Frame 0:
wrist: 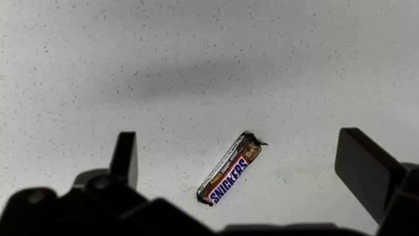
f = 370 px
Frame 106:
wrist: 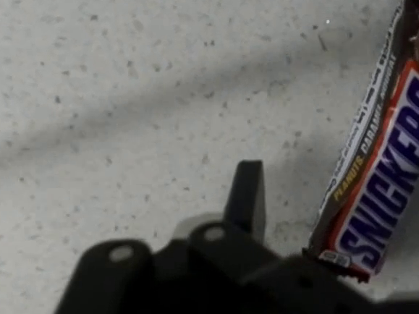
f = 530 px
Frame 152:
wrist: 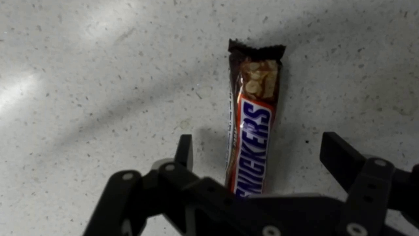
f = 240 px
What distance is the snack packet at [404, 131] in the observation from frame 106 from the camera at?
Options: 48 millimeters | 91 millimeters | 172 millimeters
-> 172 millimeters
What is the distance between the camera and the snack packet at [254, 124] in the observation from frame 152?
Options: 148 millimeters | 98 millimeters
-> 148 millimeters
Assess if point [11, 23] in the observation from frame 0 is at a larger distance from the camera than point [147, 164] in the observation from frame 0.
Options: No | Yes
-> No
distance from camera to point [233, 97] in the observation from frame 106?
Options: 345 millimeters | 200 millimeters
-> 200 millimeters
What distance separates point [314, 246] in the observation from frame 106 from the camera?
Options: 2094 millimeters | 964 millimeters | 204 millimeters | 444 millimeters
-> 204 millimeters
